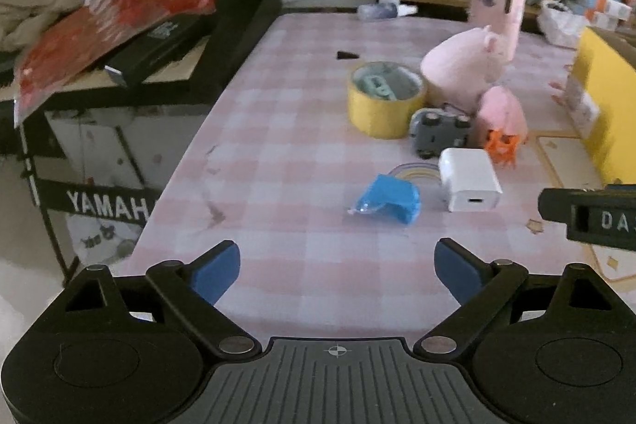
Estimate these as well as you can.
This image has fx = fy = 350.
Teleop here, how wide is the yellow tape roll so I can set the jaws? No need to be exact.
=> 77 mm.
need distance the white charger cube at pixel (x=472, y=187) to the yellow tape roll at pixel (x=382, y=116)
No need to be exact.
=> 115 mm.
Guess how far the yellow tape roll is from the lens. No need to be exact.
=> 331 mm.
